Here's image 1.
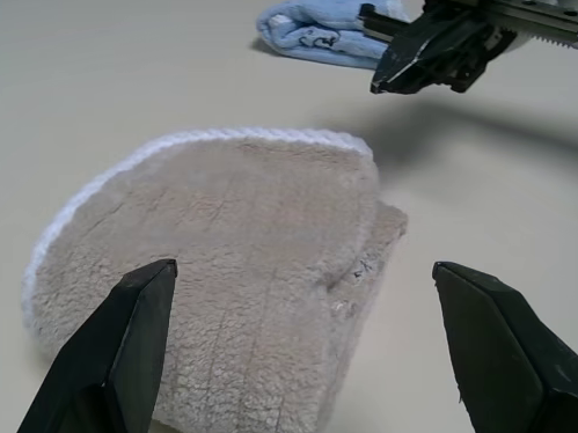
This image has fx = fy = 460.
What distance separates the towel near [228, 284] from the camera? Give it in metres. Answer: 0.175 m
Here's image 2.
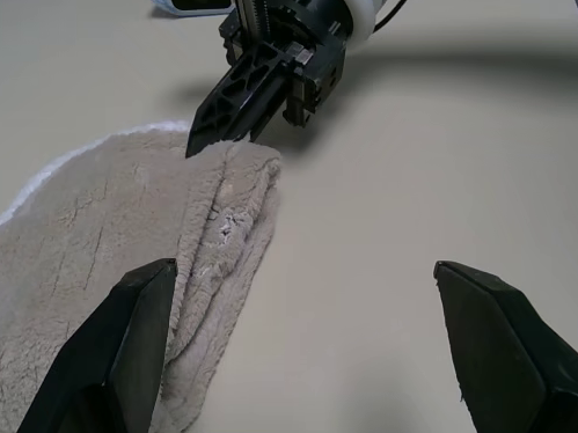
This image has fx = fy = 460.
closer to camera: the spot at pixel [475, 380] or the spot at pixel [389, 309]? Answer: the spot at pixel [475, 380]
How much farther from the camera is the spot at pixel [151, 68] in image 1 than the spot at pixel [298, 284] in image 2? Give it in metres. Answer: 0.233 m
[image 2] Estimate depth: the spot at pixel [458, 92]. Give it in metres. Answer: 0.332 m
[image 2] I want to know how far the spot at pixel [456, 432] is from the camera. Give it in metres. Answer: 0.169 m
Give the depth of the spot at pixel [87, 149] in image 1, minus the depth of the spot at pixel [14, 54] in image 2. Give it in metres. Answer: -0.122 m
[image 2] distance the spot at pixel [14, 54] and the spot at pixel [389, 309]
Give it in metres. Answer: 0.465 m
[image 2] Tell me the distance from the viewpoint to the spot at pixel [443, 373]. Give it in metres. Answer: 0.186 m
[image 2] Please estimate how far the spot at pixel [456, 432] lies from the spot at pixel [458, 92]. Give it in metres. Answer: 0.240 m
